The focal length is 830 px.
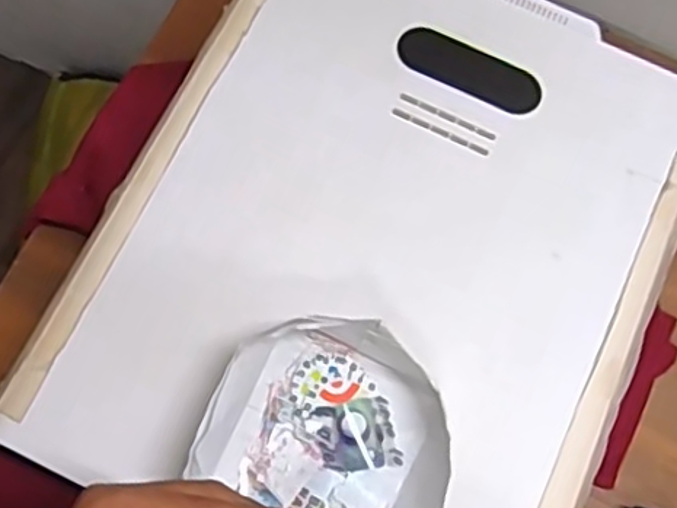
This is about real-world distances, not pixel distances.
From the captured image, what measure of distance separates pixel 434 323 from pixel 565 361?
0.099m

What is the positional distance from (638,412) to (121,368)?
487mm

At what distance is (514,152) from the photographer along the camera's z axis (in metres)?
0.666

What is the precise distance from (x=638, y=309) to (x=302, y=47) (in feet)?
1.090

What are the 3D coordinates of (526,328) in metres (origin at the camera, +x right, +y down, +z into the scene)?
(0.137, 0.055, 0.623)

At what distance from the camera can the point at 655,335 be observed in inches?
31.66

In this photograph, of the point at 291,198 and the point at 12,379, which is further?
the point at 291,198

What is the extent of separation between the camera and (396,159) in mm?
649

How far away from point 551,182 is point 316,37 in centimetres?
22.1

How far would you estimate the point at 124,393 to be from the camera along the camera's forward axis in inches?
22.50

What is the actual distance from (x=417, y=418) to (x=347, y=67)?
285 mm

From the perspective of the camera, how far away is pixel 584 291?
63.7 centimetres

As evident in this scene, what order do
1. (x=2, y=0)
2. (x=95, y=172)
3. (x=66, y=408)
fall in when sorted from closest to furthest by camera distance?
(x=66, y=408) → (x=95, y=172) → (x=2, y=0)

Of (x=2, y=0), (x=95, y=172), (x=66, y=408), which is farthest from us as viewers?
(x=2, y=0)

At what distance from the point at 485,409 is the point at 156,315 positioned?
24.6 cm

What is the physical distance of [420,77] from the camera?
0.679 meters

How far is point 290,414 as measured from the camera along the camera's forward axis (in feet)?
1.863

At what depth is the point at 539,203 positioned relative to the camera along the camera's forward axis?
0.657 m

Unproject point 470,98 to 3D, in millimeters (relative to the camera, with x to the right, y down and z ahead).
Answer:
(105, -125, 678)

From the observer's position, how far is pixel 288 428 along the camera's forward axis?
1.852ft

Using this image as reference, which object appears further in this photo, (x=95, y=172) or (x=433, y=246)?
(x=95, y=172)

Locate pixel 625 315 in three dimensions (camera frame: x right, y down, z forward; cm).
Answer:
(21.3, 4.6, 63.5)

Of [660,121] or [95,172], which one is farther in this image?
[95,172]
